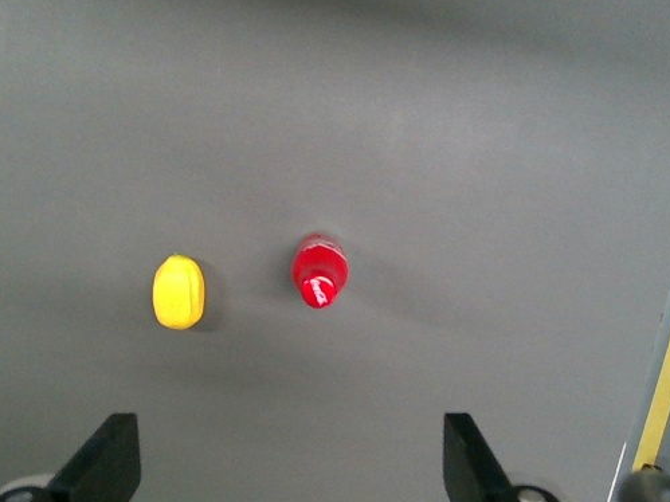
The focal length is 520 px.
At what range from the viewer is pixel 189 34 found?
0.53m

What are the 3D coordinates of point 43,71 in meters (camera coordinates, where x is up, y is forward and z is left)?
(0.191, 0.533, 0.310)

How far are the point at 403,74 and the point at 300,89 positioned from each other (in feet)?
0.36

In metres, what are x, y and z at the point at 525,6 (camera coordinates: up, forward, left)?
(0.257, 0.542, -0.200)

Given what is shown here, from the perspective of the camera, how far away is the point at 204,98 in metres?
0.54

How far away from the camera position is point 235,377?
59.1cm

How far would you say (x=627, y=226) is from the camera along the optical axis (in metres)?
0.58

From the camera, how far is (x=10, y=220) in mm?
555

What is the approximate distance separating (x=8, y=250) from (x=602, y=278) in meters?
0.67

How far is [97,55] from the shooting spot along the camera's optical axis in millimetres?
533

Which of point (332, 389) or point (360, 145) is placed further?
point (332, 389)

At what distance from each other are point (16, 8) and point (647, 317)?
769 millimetres

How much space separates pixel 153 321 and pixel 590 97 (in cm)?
53.8

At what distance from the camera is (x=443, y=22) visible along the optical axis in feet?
1.78

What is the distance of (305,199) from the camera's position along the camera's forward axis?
56.4 cm

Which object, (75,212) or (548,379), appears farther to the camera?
(548,379)

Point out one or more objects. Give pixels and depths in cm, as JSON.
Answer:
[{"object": "bottle", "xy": [320, 269], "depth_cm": 41.9}]
